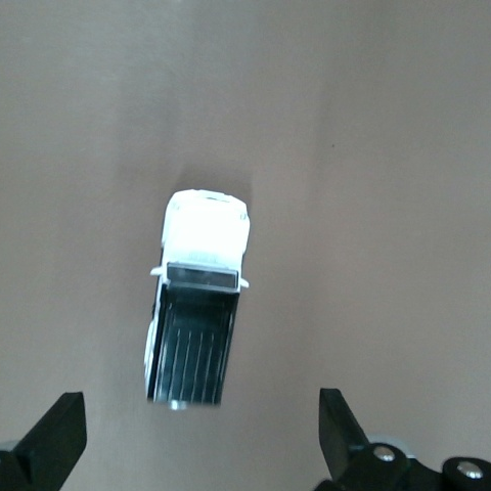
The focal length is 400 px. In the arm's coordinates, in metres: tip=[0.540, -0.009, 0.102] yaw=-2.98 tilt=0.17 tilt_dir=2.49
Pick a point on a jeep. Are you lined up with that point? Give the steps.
Jeep: at (195, 313)
Going straight down, the gripper lands at: (198, 336)
Offset right in the picture ≈ -0.001 m
Offset up in the picture ≈ 0.014 m
Picture right, in the arm's axes = (cos(yaw), sin(yaw)) = (cos(-2.98), sin(-2.98)) = (-0.987, -0.161)
Picture up, in the arm's axes = (-sin(yaw), cos(yaw)) = (0.161, -0.987)
Move = offset right × picture right + offset up × picture up = -0.001 × (-0.987, -0.161) + 0.014 × (0.161, -0.987) = (0.003, -0.014) m
Goal = tip + move = (0.540, -0.009) + (0.003, -0.014) = (0.543, -0.023) m
Distance to move = √(0.003² + (-0.014)²) = 0.014 m
Lined up (within 0.02 m)? 0.014 < 0.02, so yes
